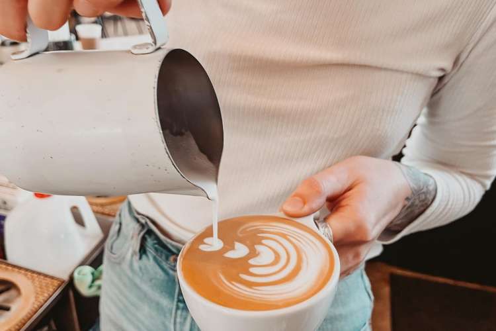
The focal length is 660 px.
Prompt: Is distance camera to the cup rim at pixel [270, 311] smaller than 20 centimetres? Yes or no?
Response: no

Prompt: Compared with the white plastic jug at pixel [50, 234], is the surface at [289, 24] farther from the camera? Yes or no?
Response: no

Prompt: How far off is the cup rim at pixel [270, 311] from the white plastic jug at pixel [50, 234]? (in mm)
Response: Somewhere around 516 millimetres.

